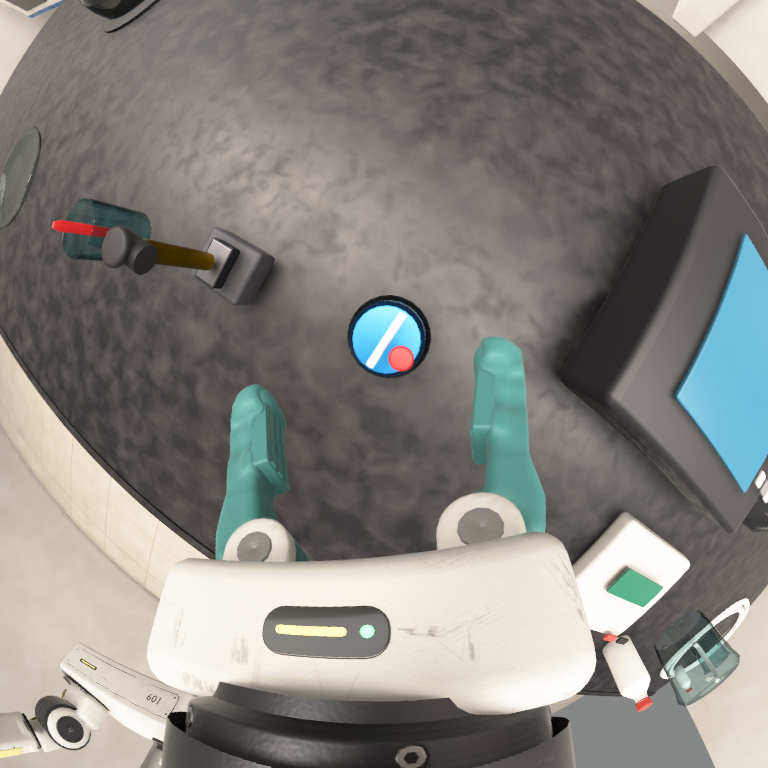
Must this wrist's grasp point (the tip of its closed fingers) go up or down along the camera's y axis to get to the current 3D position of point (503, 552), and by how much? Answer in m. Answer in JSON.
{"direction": "down", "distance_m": 0.024}

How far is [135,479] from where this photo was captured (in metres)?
0.529

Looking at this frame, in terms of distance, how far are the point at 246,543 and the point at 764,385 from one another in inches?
22.76

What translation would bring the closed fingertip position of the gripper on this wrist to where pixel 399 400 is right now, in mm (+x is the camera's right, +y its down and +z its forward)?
(25, 22, 326)

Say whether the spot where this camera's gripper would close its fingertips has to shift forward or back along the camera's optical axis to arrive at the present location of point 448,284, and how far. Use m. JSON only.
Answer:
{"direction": "forward", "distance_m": 0.288}

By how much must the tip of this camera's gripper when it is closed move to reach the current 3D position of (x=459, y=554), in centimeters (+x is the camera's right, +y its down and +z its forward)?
(1.5, 2.5, -7.9)

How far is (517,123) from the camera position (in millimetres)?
349

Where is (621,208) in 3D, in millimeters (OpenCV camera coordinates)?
(345, -255, 360)

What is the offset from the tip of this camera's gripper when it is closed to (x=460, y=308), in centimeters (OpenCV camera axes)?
(10.1, -9.6, 29.3)

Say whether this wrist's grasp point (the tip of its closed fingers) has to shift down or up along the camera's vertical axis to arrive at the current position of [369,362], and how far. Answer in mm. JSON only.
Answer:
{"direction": "up", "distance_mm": 24}

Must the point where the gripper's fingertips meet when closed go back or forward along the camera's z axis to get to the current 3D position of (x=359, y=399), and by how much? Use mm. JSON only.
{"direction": "forward", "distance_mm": 330}

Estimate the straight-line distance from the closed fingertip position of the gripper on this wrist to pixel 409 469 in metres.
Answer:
0.369

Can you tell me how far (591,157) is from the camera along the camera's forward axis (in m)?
0.348

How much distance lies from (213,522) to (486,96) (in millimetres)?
825

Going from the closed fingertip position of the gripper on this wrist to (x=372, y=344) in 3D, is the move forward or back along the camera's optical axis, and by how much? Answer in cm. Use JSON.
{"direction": "forward", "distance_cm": 25.2}

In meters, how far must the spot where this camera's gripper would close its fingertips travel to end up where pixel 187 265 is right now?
0.297

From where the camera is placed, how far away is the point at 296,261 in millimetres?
419

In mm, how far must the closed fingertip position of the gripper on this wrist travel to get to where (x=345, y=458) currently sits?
370

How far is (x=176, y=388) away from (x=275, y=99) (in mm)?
482

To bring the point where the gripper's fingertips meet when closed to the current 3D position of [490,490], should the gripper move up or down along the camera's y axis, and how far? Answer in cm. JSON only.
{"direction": "down", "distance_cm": 2.3}
